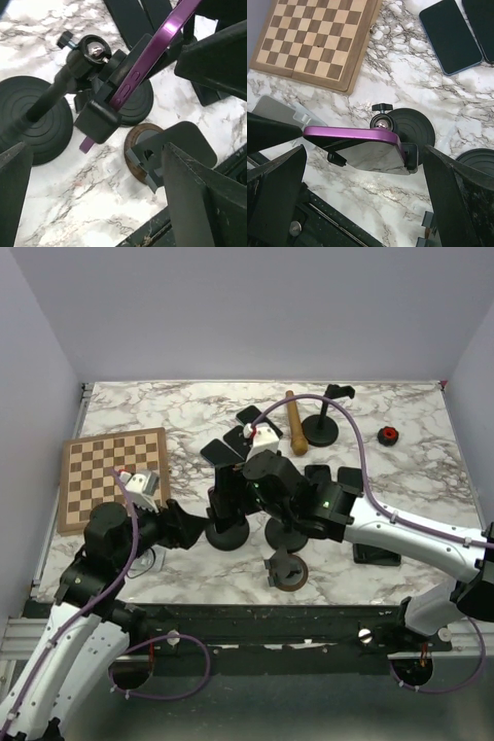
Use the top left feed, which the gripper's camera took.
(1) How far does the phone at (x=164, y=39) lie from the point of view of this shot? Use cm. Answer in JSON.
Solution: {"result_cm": 13.1}
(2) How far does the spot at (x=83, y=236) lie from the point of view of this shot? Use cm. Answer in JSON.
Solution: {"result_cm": 33.9}
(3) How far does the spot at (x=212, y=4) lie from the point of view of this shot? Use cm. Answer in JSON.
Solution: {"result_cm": 19.3}
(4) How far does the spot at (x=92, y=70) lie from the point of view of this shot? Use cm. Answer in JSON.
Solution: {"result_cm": 20.1}
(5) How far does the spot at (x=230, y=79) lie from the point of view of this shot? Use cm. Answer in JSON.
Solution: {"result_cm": 12.2}
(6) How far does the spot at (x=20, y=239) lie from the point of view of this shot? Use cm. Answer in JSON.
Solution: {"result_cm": 30.0}
